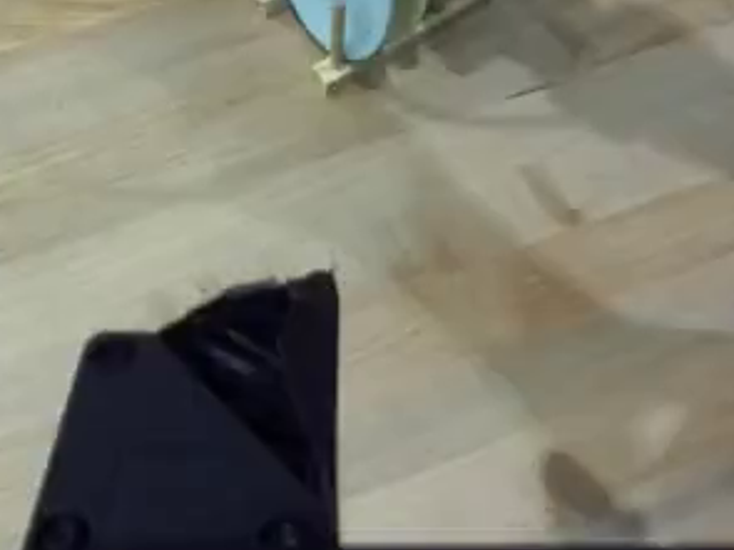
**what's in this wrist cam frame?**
A blurry view of a wood-look surface with a dark gripper part at the lower left and a light blue round item in a pale rack at the top edge.

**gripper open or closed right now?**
can't tell from this view

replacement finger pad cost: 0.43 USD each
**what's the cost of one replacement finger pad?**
0.43 USD

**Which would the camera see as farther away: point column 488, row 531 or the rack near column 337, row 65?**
The rack near column 337, row 65

